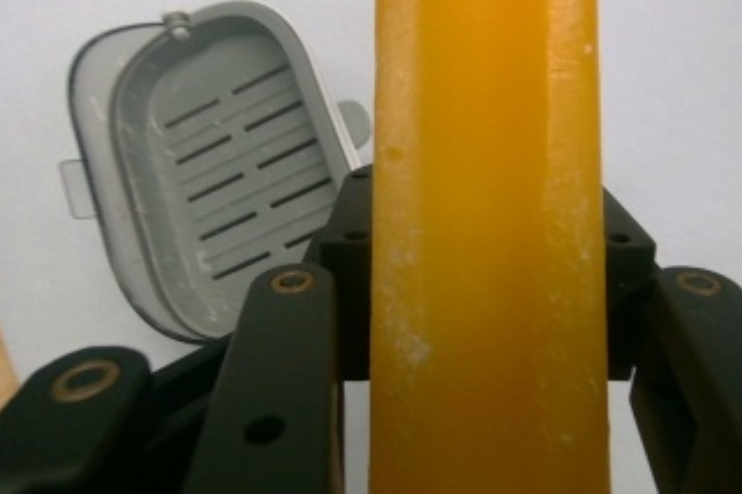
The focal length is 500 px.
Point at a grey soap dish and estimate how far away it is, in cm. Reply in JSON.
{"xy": [211, 158], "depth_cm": 19.4}
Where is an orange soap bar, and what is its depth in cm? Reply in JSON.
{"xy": [488, 218], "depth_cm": 7.1}
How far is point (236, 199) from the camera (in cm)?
19.0
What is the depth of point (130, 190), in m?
0.183
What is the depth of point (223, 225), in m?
0.190
